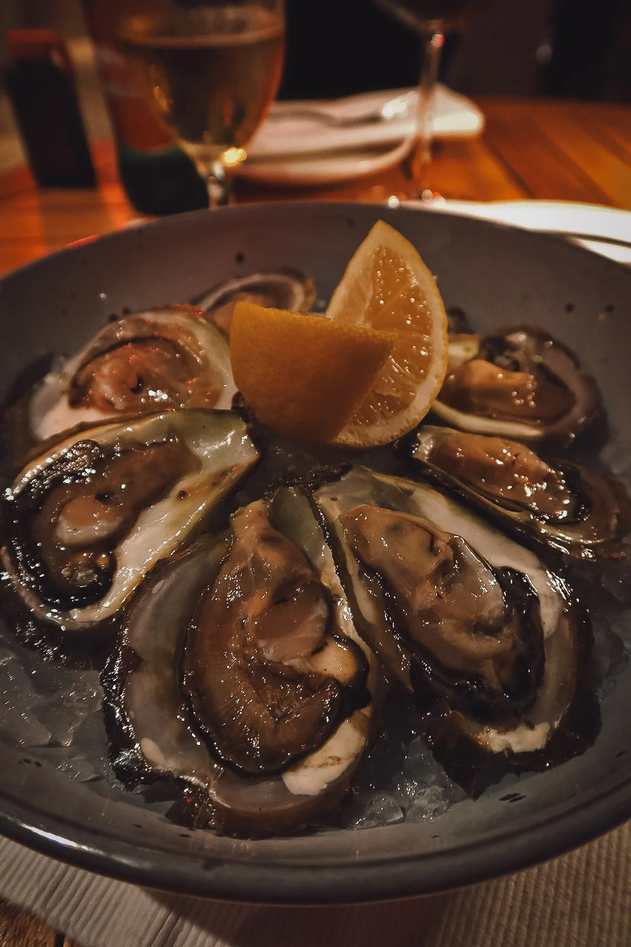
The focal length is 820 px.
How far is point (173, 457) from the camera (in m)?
0.258
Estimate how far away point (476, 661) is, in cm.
22.1
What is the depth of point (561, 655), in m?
0.223
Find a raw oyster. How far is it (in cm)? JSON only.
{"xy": [246, 675], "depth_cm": 22.1}
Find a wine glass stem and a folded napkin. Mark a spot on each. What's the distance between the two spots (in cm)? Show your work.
Wine glass stem: pixel (427, 108), depth ≈ 46.7 cm
Folded napkin: pixel (362, 135), depth ≈ 49.0 cm
Difference in the image plane ≈ 3.6 cm
Depth difference = 49.0 − 46.7 = 2.3 cm
Straight-line distance = √(difference in the image plane² + depth difference²) = √(3.6² + 2.3²) = 4.3 cm
